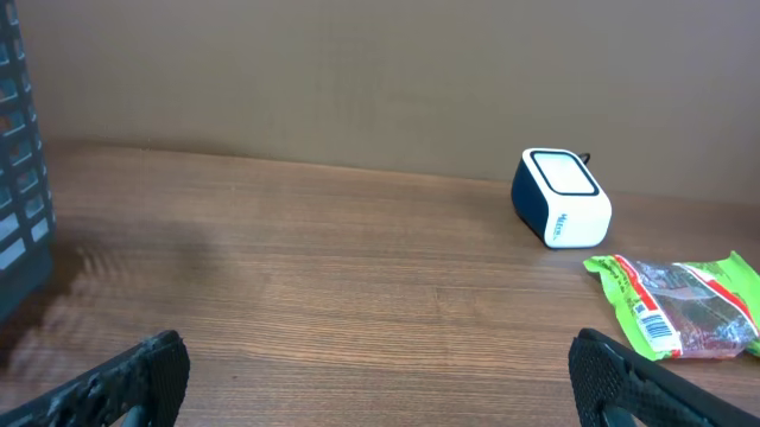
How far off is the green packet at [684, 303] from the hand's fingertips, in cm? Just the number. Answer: 38.1
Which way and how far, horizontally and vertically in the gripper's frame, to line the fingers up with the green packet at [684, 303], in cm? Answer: 27.9 right and 15.5 down
